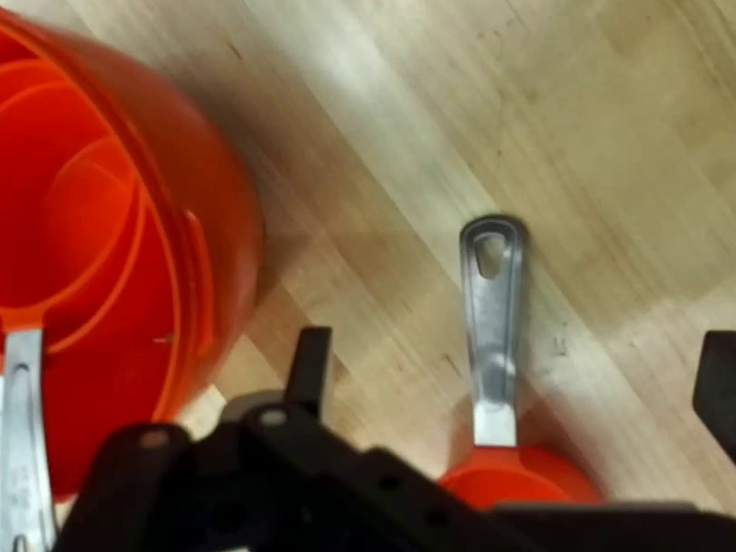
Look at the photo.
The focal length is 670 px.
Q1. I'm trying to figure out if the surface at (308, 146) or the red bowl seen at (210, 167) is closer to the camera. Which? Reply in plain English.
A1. The nearer to the camera, of the surface at (308, 146) and the red bowl seen at (210, 167), is the red bowl seen at (210, 167).

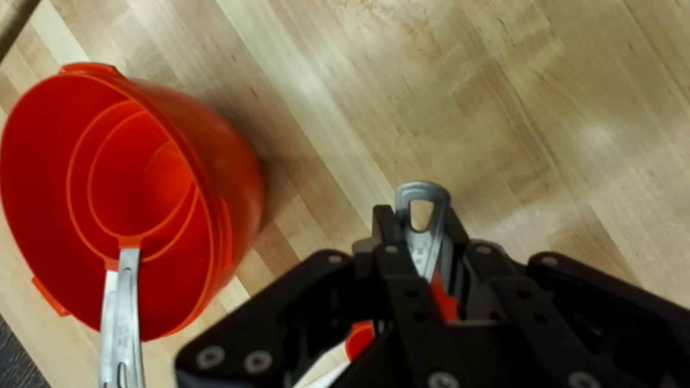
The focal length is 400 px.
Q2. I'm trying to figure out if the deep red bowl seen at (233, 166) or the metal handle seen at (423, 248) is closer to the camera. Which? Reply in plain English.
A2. The nearer to the camera, of the deep red bowl seen at (233, 166) and the metal handle seen at (423, 248), is the metal handle.

